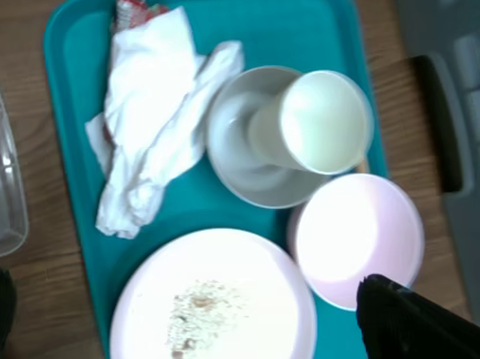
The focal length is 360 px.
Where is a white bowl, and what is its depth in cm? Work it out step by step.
Position in the image: (355, 233)
Opposite edges: (298, 264), (417, 213)
Apparent span = sqrt((417 - 298)^2 + (264 - 213)^2) = 129 px
Real span ≈ 12.0 cm
Depth = focal length * real span / apparent span = 360 * 12.0 / 129 = 33.5 cm
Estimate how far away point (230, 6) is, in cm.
34.4
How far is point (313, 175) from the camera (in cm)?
31.5
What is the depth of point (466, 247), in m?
0.384
